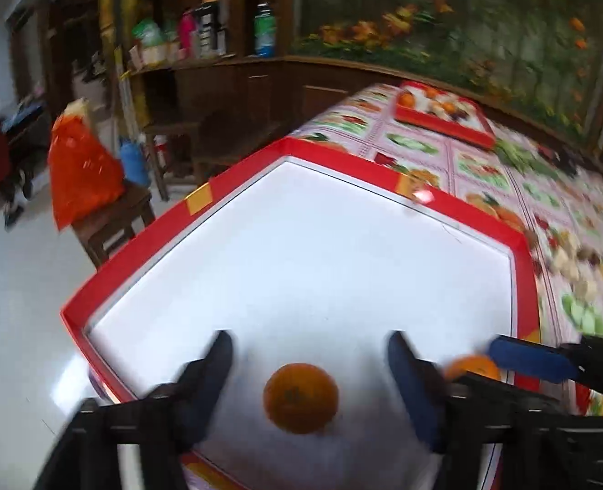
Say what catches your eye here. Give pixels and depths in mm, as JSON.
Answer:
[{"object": "white tray", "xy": [525, 272], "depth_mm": 175}]

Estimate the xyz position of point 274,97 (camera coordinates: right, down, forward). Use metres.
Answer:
(-0.153, -0.808, 1.378)

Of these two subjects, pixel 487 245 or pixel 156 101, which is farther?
pixel 156 101

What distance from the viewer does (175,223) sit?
0.191 metres

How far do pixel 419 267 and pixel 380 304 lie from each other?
52 mm

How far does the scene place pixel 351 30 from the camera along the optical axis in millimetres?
1079

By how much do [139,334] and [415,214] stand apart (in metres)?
0.244

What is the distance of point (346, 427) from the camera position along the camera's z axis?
0.116 meters

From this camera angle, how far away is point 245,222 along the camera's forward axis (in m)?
0.219

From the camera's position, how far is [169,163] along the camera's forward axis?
1569mm

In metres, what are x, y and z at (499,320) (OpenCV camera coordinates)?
(0.147, 0.054, 0.164)

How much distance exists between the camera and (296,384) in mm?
105

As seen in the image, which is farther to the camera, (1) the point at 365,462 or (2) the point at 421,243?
(2) the point at 421,243

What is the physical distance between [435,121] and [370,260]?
38.7 centimetres

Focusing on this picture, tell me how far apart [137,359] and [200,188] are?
132 mm

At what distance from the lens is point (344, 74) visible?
1.198 metres

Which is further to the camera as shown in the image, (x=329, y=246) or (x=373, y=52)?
(x=373, y=52)

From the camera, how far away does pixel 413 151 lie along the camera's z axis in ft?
1.223
